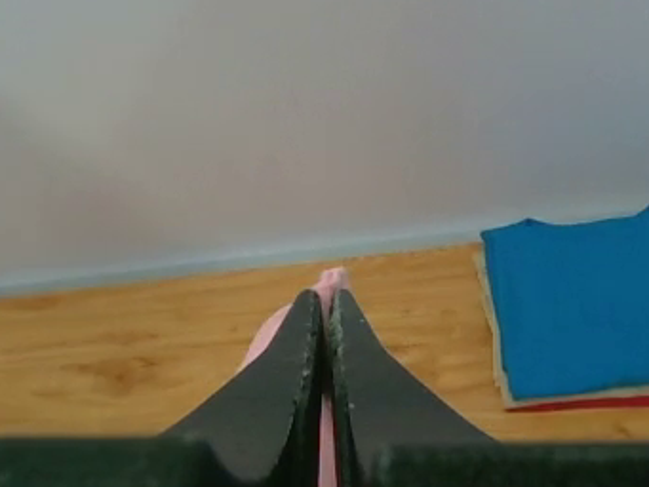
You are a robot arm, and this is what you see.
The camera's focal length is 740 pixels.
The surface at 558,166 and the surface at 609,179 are 65 mm apart.
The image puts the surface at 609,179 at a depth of 844 mm.
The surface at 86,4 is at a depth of 738 mm.
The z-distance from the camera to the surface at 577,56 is 735 mm.
